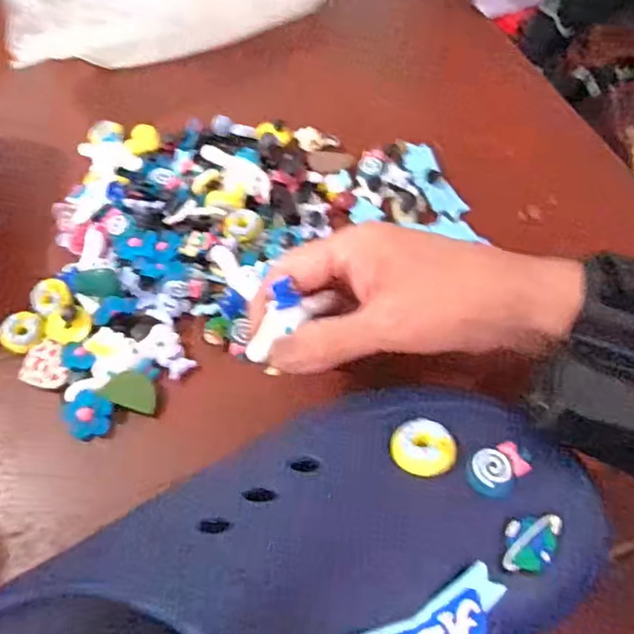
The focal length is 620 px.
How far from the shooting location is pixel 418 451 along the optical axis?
0.248m

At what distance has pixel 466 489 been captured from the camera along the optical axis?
243 millimetres

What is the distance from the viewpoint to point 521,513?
0.236 m

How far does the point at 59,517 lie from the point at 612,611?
25.7 cm

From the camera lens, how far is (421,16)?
0.489 m

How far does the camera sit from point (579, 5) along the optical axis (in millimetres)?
1255

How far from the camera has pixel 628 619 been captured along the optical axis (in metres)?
0.273

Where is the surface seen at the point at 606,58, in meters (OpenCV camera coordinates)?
(0.553, -0.494, 1.133)

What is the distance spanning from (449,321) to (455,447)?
52 millimetres

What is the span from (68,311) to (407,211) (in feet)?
0.700

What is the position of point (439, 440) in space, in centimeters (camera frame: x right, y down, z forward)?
(4.9, 4.8, 25.0)

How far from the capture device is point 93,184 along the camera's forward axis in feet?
1.364

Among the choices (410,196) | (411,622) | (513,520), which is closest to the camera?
(411,622)

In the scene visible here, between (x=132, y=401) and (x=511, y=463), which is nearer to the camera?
(x=511, y=463)

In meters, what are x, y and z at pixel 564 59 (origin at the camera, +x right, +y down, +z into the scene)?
(0.510, -0.529, 1.223)

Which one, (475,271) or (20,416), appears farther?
(20,416)

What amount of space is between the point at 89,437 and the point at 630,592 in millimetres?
267

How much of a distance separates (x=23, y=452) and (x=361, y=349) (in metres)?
0.191

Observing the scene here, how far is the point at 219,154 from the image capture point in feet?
1.321

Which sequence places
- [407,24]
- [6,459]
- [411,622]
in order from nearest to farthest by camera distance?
1. [411,622]
2. [6,459]
3. [407,24]

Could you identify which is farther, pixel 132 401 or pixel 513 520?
pixel 132 401

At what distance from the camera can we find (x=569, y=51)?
3.965ft

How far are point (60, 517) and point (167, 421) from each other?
2.62 inches
